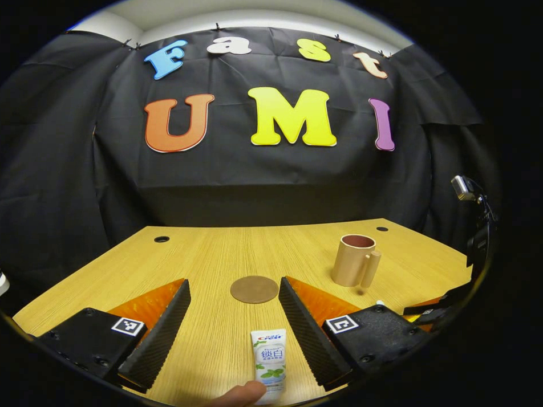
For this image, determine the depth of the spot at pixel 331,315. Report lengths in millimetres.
~89 mm

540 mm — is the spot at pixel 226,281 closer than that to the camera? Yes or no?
yes

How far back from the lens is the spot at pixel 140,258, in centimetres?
~35.4 cm

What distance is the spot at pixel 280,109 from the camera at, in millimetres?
~639 mm

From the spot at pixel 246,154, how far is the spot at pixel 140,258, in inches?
~20.5 in

